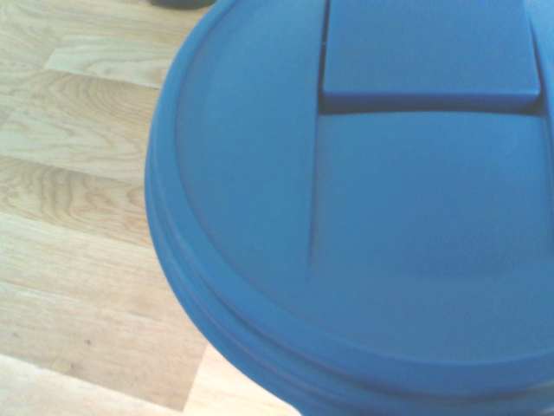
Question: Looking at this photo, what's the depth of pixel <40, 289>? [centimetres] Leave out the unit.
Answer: 39.2

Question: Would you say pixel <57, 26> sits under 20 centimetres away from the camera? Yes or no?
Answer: No

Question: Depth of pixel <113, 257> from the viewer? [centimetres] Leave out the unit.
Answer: 40.1

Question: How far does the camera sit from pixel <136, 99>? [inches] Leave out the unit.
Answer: 19.0

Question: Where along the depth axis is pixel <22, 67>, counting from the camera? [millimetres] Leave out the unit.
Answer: 515

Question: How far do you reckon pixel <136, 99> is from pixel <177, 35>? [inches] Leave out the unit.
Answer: 3.4

